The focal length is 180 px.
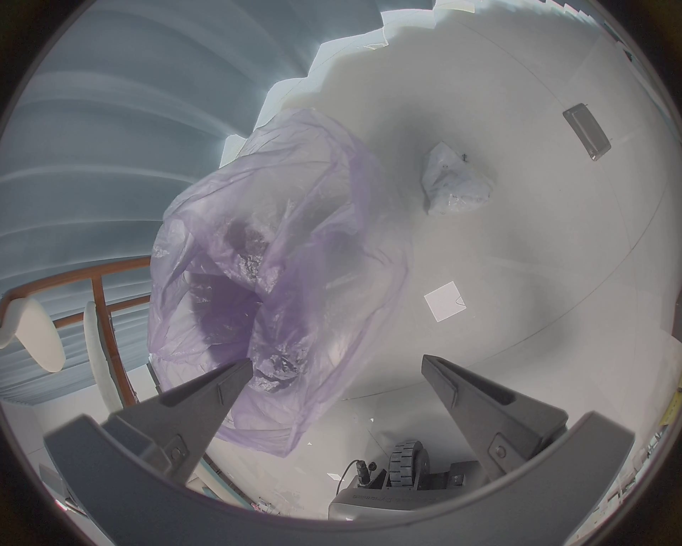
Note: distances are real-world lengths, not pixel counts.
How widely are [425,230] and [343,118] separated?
295 millimetres

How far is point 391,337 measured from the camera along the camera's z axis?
349 mm

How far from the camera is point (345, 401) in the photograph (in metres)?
0.420

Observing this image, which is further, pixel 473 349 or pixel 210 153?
pixel 210 153

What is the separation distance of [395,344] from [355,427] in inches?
12.07

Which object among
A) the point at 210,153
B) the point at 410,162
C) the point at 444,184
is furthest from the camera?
the point at 210,153

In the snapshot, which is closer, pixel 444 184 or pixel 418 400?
pixel 444 184

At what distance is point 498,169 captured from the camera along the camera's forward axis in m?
0.221

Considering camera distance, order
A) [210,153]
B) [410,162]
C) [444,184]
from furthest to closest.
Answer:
[210,153] → [410,162] → [444,184]

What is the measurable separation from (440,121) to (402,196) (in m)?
0.161

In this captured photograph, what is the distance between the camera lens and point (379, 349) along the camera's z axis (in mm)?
363

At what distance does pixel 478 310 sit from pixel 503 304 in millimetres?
48

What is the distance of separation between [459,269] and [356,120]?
1.169 ft

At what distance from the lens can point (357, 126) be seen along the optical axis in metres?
0.321

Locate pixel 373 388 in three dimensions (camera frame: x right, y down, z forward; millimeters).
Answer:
(75, 264, 381)

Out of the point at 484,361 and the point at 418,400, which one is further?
the point at 418,400

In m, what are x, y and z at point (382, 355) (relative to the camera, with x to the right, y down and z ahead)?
(0.086, 0.172, 0.363)

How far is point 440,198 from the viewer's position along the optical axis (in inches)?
9.71

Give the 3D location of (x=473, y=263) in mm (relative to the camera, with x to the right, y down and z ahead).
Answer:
(221, -17, 267)

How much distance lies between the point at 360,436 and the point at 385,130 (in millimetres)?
758

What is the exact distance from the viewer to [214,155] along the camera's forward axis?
0.418 m

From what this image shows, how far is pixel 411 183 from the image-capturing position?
303mm

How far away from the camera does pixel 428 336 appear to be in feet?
1.038
